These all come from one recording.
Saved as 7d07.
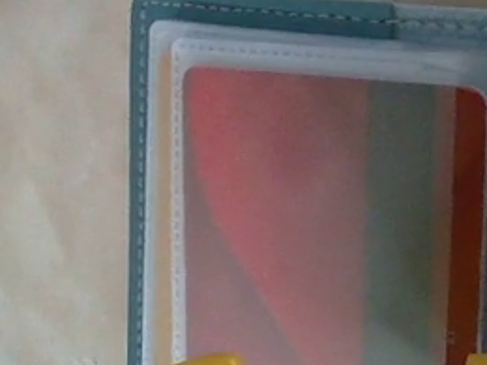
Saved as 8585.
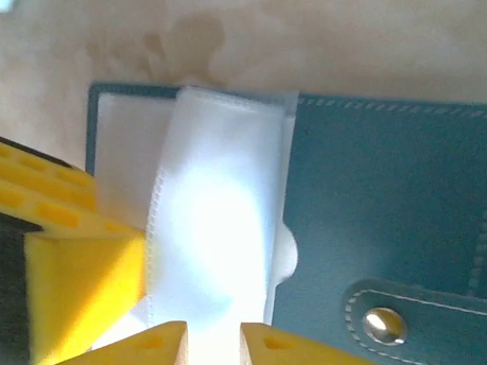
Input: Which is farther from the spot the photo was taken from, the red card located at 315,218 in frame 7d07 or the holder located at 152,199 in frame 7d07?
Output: The holder.
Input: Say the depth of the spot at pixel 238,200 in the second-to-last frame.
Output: 5.0in.
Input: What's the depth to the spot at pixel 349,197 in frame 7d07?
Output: 4.4in.
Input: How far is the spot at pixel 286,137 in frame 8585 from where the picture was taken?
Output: 5.2in.
